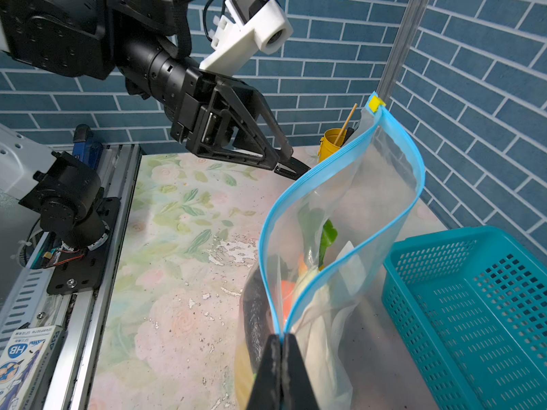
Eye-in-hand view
Input: Report the depth value at the spot at pixel (x=189, y=350). Report lengths in centimetres.
Output: 33.1
Input: How far does the camera sit from the spot at pixel (x=40, y=174) in centimetres?
Output: 31.4
Input: From the camera's viewpoint, is the spot at pixel (x=529, y=210) closer in than the spot at pixel (x=434, y=165)? (Y/N)
Output: Y
Input: Can you tell how far the spot at pixel (x=101, y=225) is from the camera in centimetres?
Output: 41.9
